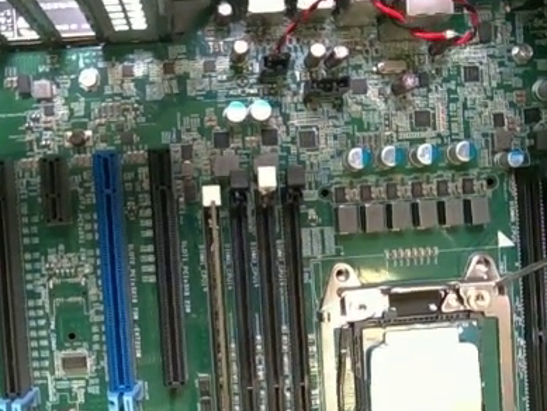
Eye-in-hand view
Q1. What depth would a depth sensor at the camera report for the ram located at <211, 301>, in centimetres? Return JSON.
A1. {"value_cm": 21.4}

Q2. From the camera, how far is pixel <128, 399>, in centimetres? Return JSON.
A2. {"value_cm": 19.6}

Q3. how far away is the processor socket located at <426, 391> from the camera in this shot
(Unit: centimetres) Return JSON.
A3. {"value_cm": 21.9}

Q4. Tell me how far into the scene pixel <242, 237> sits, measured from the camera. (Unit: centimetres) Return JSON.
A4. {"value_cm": 21.6}

